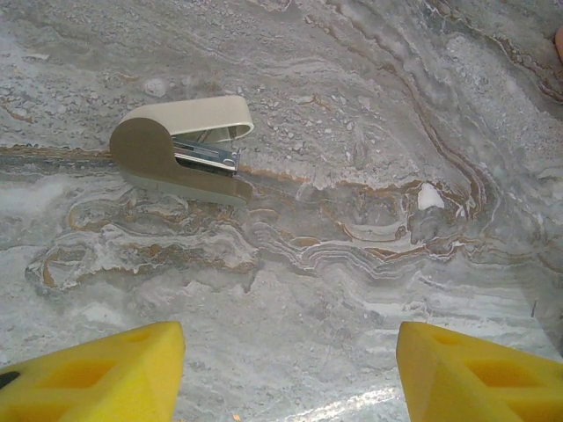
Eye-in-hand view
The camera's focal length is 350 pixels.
left/right shift for the stapler:
6 cm to the left
the stapler approach-axis distance ahead of gripper:
8 cm
